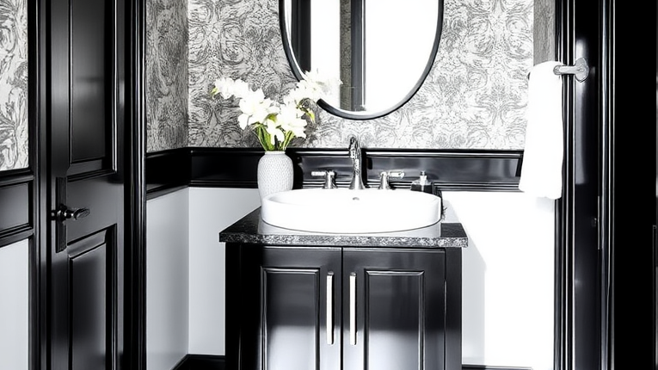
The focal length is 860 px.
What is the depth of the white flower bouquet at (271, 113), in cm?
291.8
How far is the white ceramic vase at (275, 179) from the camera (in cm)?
297.3
